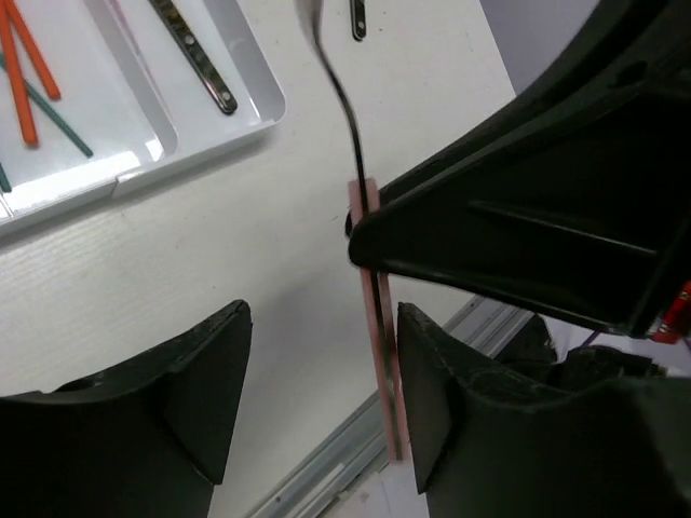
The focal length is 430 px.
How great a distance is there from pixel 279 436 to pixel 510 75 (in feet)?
1.837

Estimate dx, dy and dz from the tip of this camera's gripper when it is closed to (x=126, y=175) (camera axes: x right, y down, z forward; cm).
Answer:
(-11.9, -6.9, 9.9)

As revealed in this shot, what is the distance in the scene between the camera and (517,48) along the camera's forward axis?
0.574 meters

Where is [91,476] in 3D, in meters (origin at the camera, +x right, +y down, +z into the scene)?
(-0.035, 0.030, 0.060)

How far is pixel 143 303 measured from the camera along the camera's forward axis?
0.937 feet

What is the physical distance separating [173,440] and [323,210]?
30.1 cm

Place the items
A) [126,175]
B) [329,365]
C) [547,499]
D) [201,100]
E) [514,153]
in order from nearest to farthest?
[547,499] < [514,153] < [126,175] < [201,100] < [329,365]

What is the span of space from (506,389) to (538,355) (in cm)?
50.5

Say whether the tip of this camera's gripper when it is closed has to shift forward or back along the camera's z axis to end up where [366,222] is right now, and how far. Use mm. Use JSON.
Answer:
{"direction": "back", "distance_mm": 29}

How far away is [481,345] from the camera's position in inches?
18.28

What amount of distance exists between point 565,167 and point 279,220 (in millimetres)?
263

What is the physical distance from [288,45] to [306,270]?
0.196 m

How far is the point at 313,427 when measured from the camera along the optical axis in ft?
1.148

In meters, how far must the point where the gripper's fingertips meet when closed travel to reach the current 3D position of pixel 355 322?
0.236

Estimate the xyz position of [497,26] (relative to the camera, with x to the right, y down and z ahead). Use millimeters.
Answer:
(219, -325, 576)

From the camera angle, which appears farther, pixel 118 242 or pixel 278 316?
pixel 278 316

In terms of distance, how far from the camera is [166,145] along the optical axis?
296 mm

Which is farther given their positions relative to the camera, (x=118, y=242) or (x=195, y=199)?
(x=195, y=199)

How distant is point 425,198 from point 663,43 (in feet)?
0.209

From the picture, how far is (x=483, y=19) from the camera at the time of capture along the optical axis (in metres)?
0.526

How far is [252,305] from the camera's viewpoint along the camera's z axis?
12.94 inches

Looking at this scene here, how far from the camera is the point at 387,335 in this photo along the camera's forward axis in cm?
14.2

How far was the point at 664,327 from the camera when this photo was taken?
4.47 inches

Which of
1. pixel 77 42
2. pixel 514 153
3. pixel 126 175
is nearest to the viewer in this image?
pixel 514 153

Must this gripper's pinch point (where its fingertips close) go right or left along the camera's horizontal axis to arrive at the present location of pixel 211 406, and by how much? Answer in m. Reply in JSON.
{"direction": "left", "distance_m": 0.026}

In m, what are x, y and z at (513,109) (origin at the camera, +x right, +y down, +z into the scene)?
(0.053, -0.046, 0.127)

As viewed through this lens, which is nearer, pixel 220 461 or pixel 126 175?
pixel 220 461
